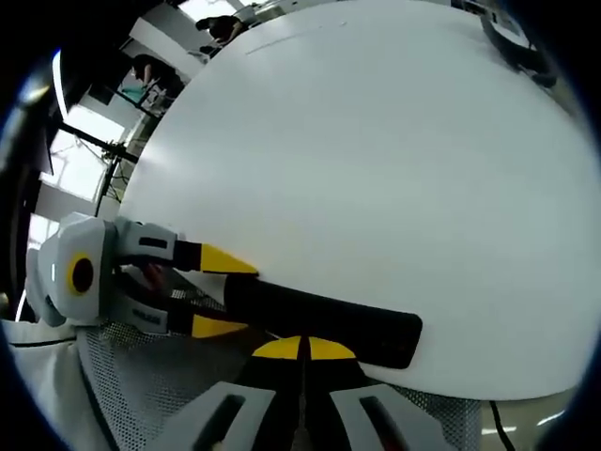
Is it pixel column 454, row 339 or pixel column 192, row 164 that's farther from the camera? Use a full sentence.

Comparing pixel column 454, row 339 with pixel column 192, row 164, the object at greater depth is pixel column 192, row 164.

the remote near column 324, row 324 vs pixel column 143, row 173, which is further away
Use a full sentence.

Depth comparison of the remote near column 324, row 324 and pixel column 143, row 173: the farther is pixel column 143, row 173.

Can you tell me whether the worktop near column 376, row 169 or pixel column 206, row 305 is closer to the camera? Use a full sentence.

Between the worktop near column 376, row 169 and pixel column 206, row 305, the one that comes first in depth is the worktop near column 376, row 169.

Which is closer: pixel column 449, row 235, pixel column 194, row 285? Use a full sentence.

Measured from the camera, the closer of pixel column 449, row 235 and pixel column 194, row 285 is pixel column 449, row 235.

What's the distance from my viewpoint to pixel column 301, row 150? Use a full sentence.

In this image, the depth of pixel column 301, row 150 is roughly 17.8 cm.

